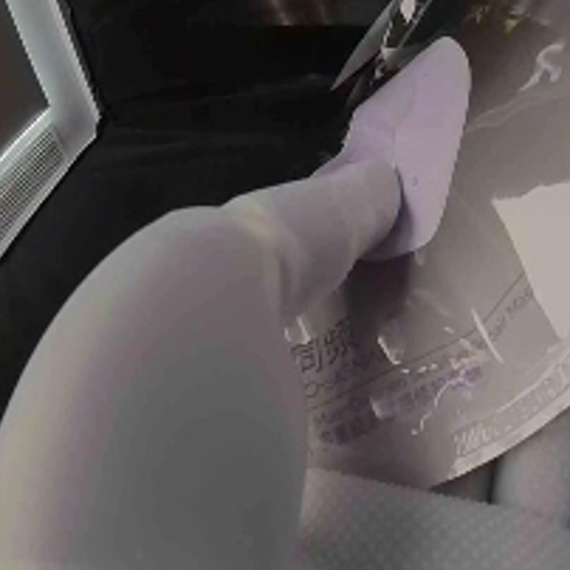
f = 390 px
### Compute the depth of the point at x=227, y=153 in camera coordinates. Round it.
Approximately 123 centimeters.

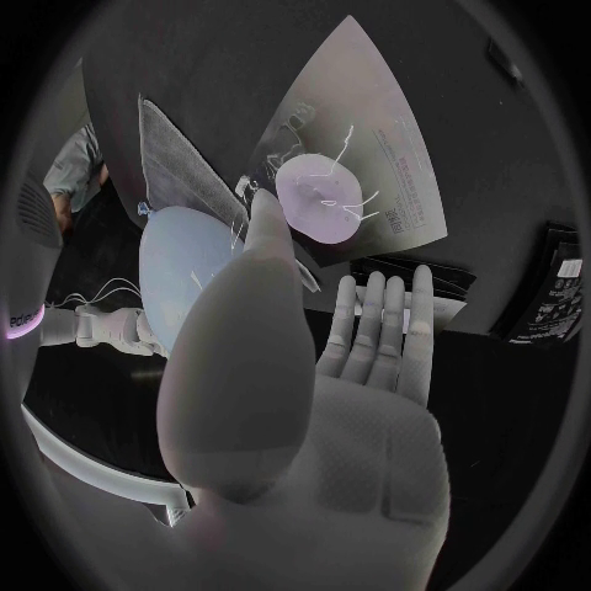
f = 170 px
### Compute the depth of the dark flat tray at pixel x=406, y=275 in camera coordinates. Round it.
Approximately 15 centimeters.

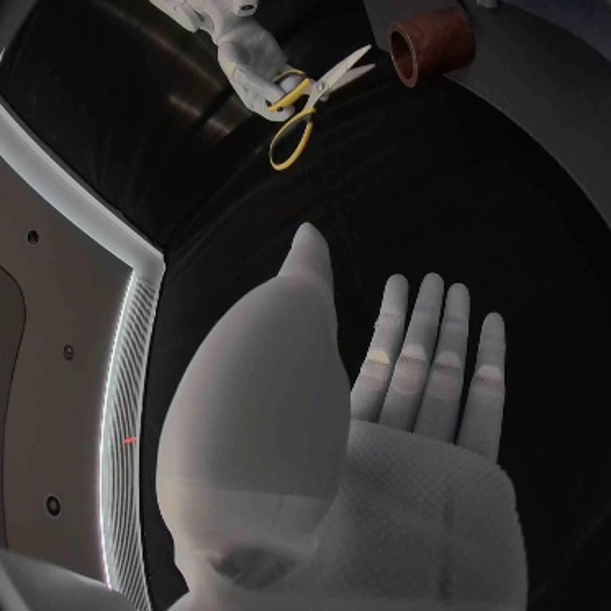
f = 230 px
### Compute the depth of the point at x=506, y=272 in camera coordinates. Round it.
Approximately 43 centimeters.

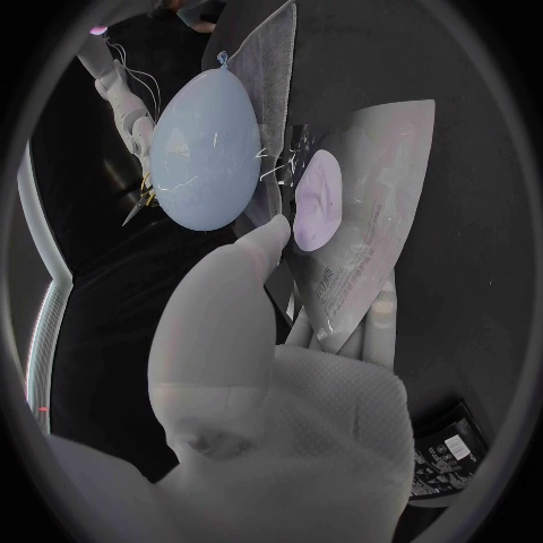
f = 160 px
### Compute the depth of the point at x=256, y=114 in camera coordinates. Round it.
Approximately 19 centimeters.

